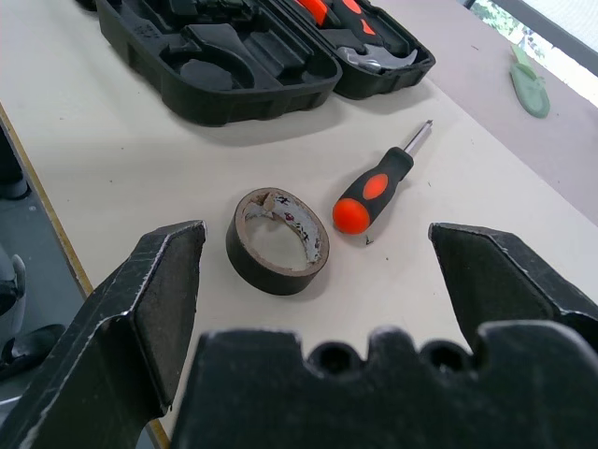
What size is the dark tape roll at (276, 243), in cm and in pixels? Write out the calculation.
True size ≈ 5.1 cm
Endpoints: (237, 209), (314, 276)
Size in pixels = sqrt((314 - 237)^2 + (276 - 209)^2) = 102 px
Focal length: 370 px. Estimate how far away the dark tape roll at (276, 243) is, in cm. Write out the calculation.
Depth = focal length * true size / size in pixels = 370 * 5.1 / 102 = 18.5 cm
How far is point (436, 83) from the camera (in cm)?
44.0
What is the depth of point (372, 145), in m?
0.290
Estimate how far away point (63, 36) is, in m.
0.235
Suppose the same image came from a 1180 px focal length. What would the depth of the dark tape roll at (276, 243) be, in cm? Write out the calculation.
Depth = focal length * true size / size in pixels = 1180 * 5.1 / 102 = 59.0 cm
